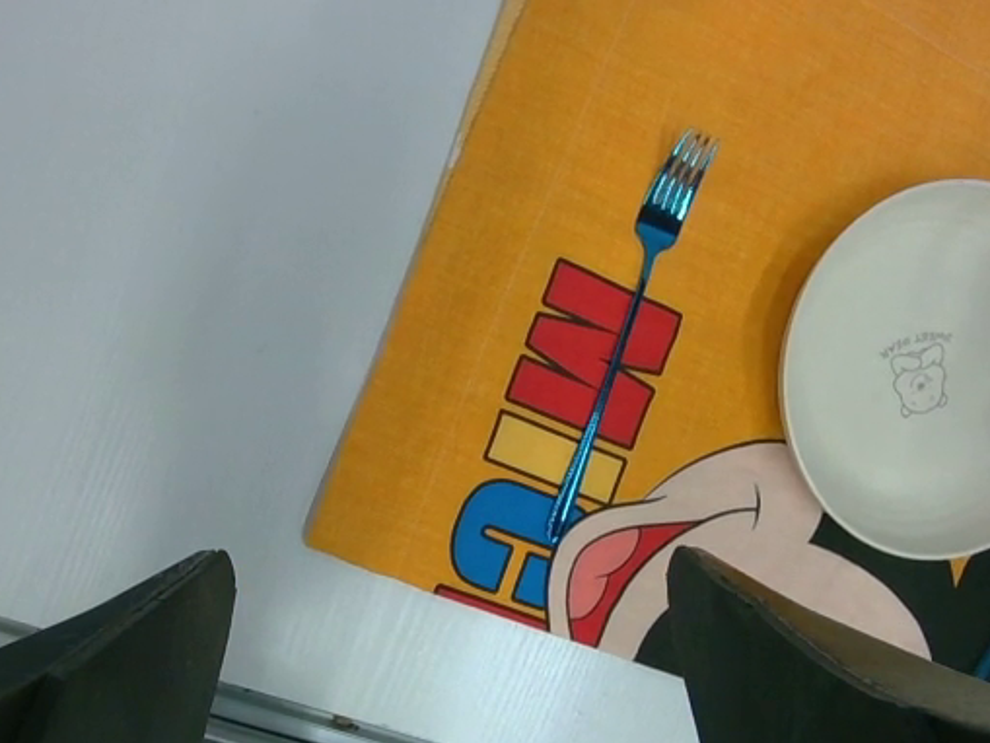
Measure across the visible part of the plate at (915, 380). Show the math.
Physical span ≈ 19.6 cm
Edge pixels: (918, 187), (918, 557)
Span in pixels = 557 - 187 = 370 px
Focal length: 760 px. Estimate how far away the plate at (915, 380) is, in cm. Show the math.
Distance = focal length * physical span / span in pixels = 760 * 19.6 / 370 = 40.3 cm
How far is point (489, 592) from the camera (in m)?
0.393
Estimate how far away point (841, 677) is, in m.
0.083
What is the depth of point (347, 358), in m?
0.368
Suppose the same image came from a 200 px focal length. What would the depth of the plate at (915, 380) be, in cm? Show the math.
Distance = focal length * physical span / span in pixels = 200 * 19.6 / 370 = 10.6 cm
